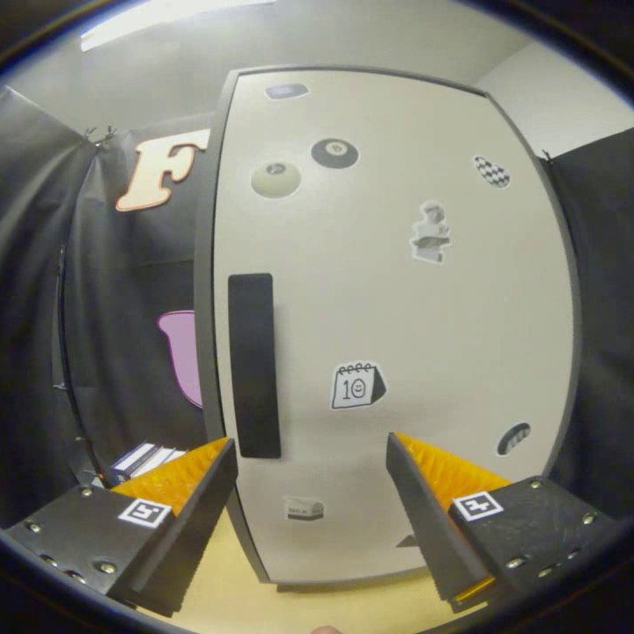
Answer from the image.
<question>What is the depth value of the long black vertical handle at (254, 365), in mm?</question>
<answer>Roughly 195 mm from the viewpoint.</answer>
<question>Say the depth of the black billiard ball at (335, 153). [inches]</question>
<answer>Maybe 8.3 in.</answer>
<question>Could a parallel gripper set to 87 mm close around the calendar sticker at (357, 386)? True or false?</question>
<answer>True.</answer>
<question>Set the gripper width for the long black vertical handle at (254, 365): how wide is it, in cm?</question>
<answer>3.2 cm, roughly.</answer>
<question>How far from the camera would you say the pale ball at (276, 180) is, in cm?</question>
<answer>About 21.0 cm from the camera.</answer>
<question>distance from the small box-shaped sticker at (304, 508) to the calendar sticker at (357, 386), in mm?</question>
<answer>Just about 154 mm.</answer>
